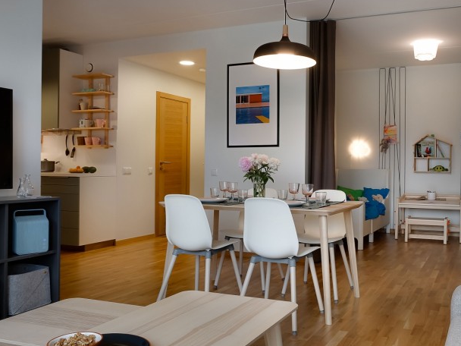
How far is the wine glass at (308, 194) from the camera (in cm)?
362.7
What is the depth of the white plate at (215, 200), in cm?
388.0
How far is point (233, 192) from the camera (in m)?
3.87
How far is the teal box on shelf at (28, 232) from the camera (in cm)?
305.7
